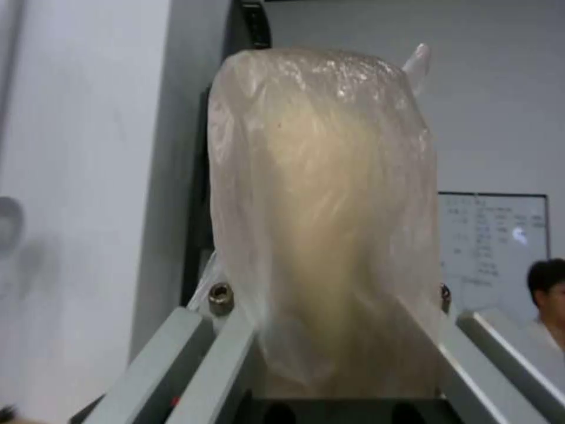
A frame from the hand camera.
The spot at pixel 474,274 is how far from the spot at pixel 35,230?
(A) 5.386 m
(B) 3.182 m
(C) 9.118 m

B

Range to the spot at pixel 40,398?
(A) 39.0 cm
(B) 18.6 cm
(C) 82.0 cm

C

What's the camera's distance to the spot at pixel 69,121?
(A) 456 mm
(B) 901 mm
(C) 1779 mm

B

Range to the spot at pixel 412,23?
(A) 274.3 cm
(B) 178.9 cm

A

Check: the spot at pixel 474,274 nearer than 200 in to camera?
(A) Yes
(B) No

A

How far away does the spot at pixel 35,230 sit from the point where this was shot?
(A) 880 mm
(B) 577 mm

A

